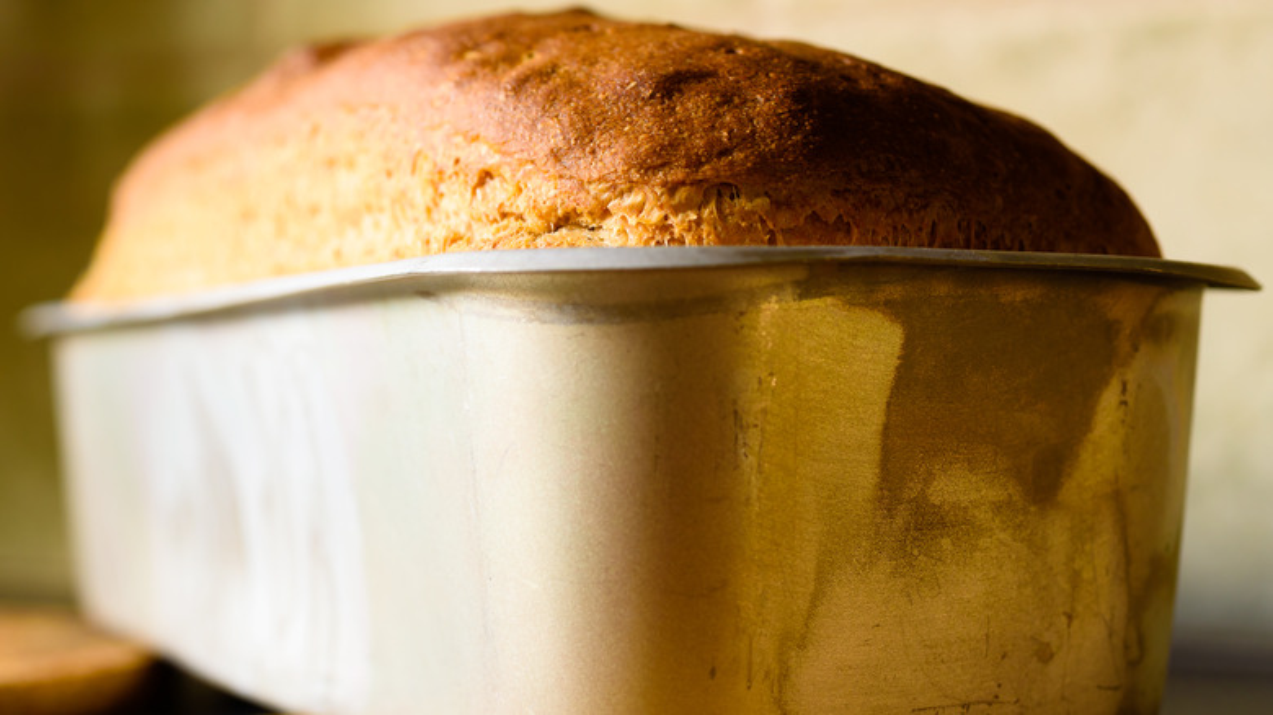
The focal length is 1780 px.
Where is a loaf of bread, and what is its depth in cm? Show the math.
Location: (586, 159)
Edges: (121, 183), (1092, 167)
Span in the image = sqrt((1092 - 121)**2 + (183 - 167)**2) = 971 px
Actual span ~ 14.5 cm
Distance = focal length * actual span / span in the image = 1780 * 14.5 / 971 = 26.6 cm
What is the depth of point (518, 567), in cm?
24.8
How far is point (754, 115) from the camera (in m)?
0.25
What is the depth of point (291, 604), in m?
0.31
